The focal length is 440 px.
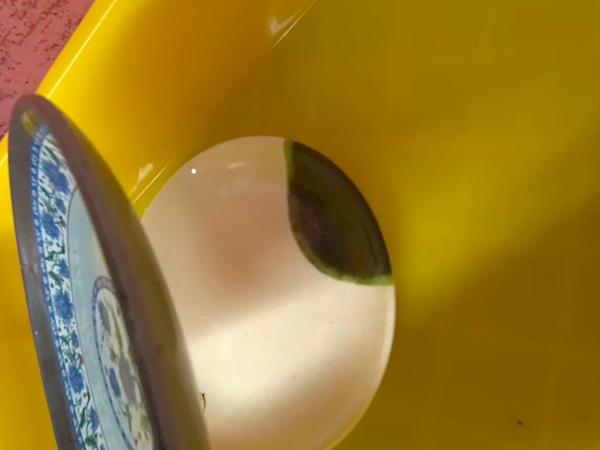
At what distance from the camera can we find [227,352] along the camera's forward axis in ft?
0.722

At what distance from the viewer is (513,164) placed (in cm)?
19.8

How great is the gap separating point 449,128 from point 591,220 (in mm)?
59

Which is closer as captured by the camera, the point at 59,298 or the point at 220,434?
the point at 59,298

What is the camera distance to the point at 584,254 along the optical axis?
0.603ft

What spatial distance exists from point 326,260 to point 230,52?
0.366ft

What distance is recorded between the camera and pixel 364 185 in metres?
0.217

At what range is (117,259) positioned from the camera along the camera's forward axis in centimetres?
7.1

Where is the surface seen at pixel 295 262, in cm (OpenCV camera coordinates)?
(-0.4, 1.7, 21.2)

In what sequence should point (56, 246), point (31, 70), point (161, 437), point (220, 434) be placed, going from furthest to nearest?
point (31, 70) → point (220, 434) → point (56, 246) → point (161, 437)

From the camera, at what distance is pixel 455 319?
0.195m

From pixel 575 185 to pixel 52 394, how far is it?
217 mm

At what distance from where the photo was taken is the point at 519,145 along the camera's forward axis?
198 millimetres

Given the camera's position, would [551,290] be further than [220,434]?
No

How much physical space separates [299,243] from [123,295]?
0.147 metres

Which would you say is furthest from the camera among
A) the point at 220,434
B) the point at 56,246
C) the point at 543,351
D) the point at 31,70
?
the point at 31,70

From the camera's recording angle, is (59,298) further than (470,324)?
No

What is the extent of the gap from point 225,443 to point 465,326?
118 millimetres

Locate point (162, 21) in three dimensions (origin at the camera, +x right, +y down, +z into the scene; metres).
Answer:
(-0.062, -0.085, 0.188)

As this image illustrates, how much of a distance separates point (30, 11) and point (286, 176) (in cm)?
17.4

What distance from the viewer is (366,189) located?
217mm

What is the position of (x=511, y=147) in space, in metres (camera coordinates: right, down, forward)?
(0.080, -0.029, 0.199)

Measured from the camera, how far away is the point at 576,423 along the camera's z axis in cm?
17.4
